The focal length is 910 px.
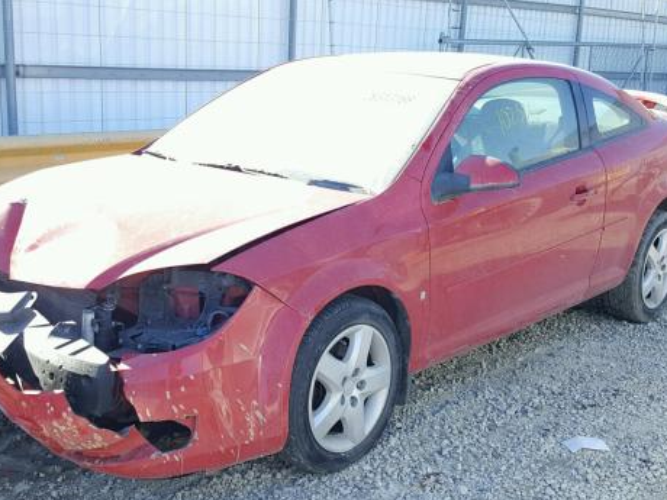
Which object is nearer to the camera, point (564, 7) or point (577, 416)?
point (577, 416)

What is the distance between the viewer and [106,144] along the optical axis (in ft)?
27.2

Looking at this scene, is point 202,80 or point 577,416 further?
point 202,80

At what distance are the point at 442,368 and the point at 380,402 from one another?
1.16 metres

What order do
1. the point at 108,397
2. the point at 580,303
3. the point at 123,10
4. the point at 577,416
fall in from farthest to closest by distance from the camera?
the point at 123,10 > the point at 580,303 > the point at 577,416 > the point at 108,397

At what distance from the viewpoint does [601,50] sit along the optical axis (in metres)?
17.1

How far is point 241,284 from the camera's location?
3.32 metres

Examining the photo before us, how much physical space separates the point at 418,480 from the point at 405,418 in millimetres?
599

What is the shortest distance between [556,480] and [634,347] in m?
1.94

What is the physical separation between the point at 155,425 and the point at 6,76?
638 centimetres

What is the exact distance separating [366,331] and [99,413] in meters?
1.15

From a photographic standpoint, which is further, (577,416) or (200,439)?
(577,416)

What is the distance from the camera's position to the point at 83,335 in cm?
324

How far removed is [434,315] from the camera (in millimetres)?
4084

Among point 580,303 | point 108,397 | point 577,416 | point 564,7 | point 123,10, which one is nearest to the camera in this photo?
point 108,397

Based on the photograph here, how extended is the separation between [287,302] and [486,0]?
11954 millimetres

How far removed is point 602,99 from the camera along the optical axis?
5395mm

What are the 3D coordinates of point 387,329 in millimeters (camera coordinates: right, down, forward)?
(227, 333, 3813)

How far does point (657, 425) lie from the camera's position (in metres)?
4.39

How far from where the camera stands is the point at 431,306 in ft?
13.3

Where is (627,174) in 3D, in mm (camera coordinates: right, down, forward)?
(1709, -439, 5350)

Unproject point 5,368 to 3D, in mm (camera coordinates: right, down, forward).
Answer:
(-1174, 425, 3237)

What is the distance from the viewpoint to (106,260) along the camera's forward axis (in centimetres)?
333
